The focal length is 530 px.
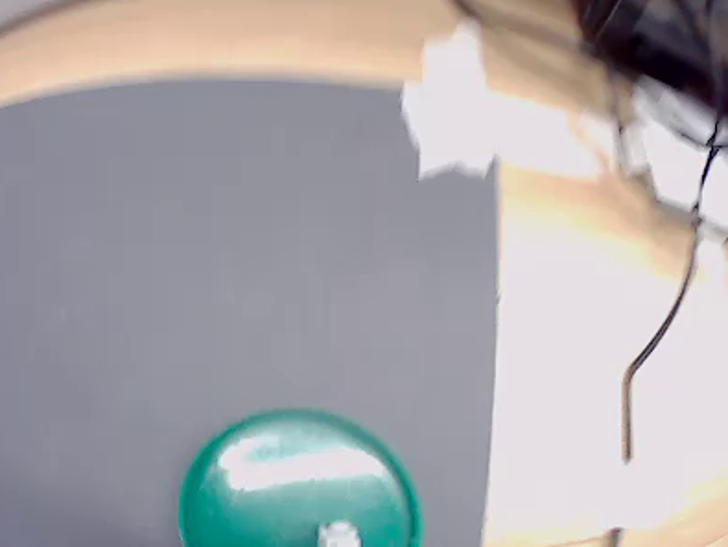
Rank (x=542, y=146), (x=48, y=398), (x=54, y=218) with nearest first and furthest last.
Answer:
(x=48, y=398) → (x=54, y=218) → (x=542, y=146)

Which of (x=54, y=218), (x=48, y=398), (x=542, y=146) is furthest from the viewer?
(x=542, y=146)

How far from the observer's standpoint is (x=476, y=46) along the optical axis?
0.238m

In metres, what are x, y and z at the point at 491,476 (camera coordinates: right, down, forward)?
(0.047, 0.075, 0.176)

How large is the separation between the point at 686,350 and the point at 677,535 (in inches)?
3.85

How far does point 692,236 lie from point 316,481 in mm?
219

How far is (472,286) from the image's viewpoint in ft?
0.647

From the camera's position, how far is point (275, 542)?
0.157 m

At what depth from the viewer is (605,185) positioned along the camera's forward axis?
0.220 meters

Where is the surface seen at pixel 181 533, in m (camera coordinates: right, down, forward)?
(-0.064, 0.091, 0.150)

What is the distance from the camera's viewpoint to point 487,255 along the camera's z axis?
0.202 m

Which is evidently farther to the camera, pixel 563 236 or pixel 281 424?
pixel 563 236

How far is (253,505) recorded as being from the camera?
16.1 centimetres

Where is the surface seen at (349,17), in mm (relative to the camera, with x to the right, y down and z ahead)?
(-8, -132, 236)

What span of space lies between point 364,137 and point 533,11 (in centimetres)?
15.3

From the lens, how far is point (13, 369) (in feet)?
0.545

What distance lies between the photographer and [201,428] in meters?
0.171

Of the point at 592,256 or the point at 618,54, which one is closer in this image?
the point at 592,256

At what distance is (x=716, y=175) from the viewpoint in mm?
215

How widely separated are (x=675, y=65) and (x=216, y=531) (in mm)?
337

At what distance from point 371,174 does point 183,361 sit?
10.3cm

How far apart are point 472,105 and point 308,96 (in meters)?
0.074

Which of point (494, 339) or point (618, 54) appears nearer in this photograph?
point (494, 339)
